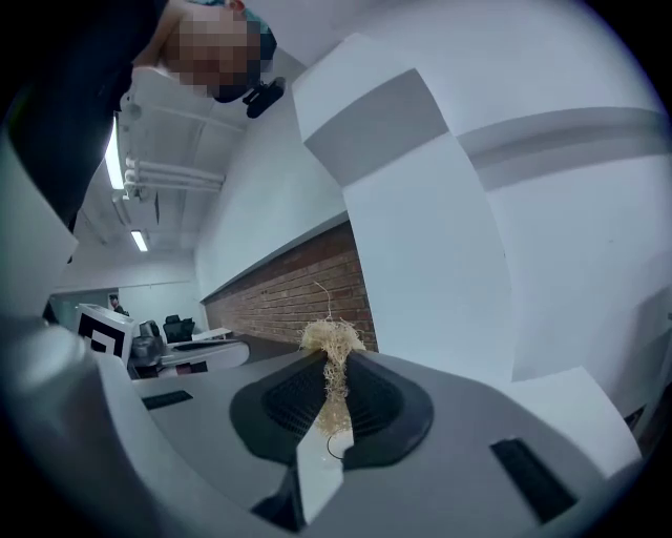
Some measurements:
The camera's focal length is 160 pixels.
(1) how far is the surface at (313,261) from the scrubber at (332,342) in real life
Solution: Just about 82.9 centimetres.
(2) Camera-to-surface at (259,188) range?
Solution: Roughly 101.4 centimetres.
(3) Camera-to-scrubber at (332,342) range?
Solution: About 10.2 centimetres from the camera.
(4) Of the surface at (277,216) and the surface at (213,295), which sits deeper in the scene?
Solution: The farther one is the surface at (213,295).
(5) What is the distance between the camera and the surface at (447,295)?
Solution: Roughly 36.1 centimetres.
